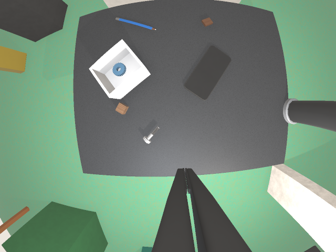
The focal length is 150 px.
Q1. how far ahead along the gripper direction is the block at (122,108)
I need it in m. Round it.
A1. Something like 0.28 m.

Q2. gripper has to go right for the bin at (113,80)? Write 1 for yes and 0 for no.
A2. 0

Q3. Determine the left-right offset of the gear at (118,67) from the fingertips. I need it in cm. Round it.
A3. I'd say 17 cm to the left.

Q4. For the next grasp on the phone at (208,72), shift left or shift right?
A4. Looks like right.

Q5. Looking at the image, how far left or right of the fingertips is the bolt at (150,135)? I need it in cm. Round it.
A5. Roughly 7 cm to the left for the bolt at (150,135).

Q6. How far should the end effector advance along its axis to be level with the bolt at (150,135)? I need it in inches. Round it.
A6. About 11 in, forward only.

